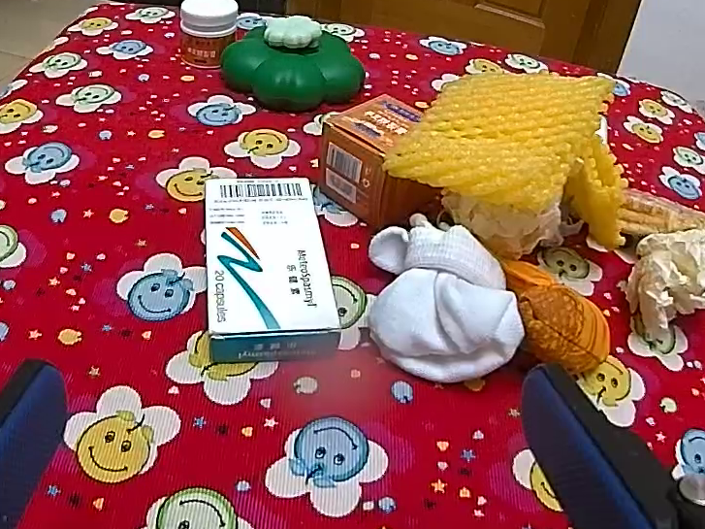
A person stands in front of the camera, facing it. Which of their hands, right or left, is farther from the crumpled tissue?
right
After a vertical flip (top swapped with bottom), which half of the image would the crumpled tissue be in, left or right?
right
